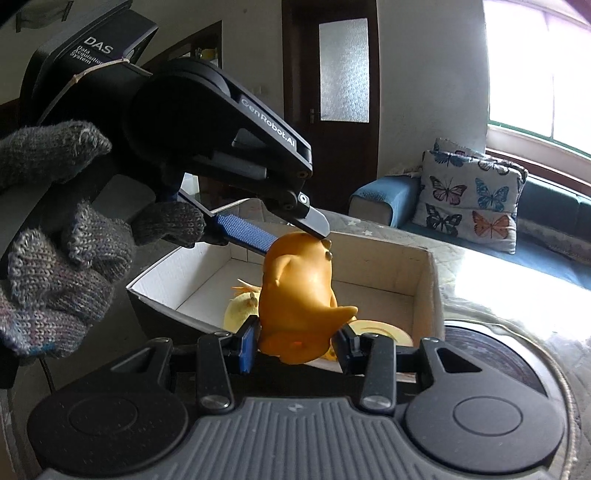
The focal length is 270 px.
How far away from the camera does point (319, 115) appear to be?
7.392 ft

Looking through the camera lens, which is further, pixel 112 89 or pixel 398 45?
pixel 398 45

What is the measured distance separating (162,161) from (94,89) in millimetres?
48

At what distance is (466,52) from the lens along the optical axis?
116.1cm

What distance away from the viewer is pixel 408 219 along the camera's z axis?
139.7 cm

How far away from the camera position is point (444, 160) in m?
1.304

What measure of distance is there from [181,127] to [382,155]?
6.467 feet

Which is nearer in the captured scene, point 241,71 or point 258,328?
point 258,328

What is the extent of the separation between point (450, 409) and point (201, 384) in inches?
2.42

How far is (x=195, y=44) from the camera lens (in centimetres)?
239.4

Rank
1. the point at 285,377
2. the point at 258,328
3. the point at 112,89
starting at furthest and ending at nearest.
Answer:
the point at 285,377 > the point at 258,328 > the point at 112,89

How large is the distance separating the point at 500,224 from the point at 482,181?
0.251m

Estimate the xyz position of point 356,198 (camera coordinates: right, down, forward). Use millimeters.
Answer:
(282, -260, 1209)

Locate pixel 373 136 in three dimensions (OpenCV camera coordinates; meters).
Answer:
(0.590, -0.882, 1.854)

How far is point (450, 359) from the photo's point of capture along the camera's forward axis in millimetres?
75

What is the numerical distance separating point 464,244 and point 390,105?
3.629 feet

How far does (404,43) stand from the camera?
4.468 feet

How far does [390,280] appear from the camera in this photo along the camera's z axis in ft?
1.061

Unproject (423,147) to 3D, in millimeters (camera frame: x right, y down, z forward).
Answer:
(876, -732, 1616)

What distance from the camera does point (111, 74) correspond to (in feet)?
0.237

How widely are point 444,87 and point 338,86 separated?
101.9 cm

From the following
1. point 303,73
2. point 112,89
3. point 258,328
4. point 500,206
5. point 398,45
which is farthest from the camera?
point 303,73

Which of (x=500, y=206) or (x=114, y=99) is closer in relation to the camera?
(x=114, y=99)
